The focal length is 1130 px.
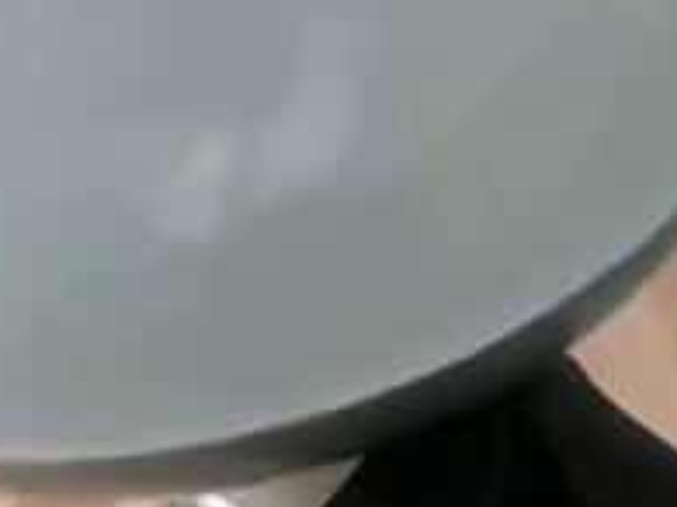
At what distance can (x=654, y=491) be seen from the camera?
74 millimetres

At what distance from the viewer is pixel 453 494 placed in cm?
7.4

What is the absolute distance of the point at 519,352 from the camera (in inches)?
3.36

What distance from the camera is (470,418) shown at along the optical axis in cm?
8.7

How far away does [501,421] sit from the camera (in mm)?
87

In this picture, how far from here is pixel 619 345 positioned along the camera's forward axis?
426 millimetres

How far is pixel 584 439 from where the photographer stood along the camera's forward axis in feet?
0.27

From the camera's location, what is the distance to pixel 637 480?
0.07 metres
